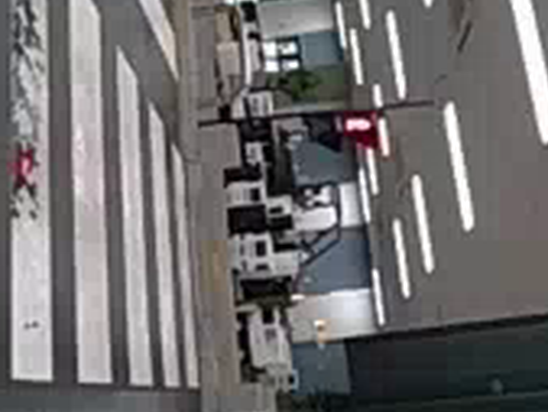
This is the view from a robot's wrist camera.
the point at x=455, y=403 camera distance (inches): 58.4
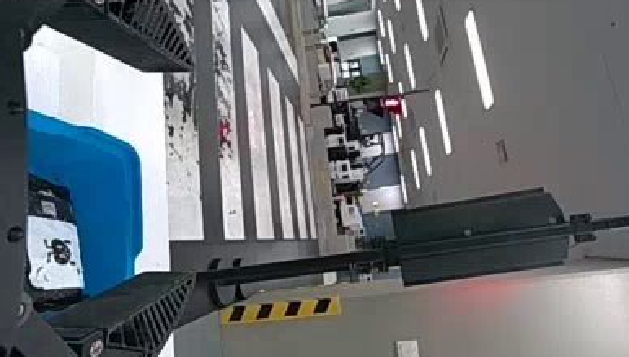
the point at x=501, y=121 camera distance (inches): 156.5
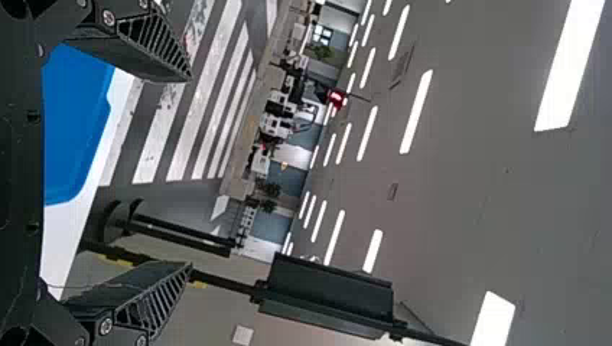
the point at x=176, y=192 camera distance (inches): 138.9
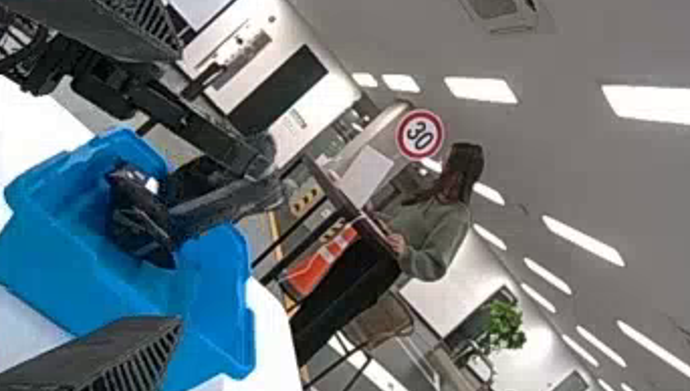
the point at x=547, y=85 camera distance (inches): 133.5
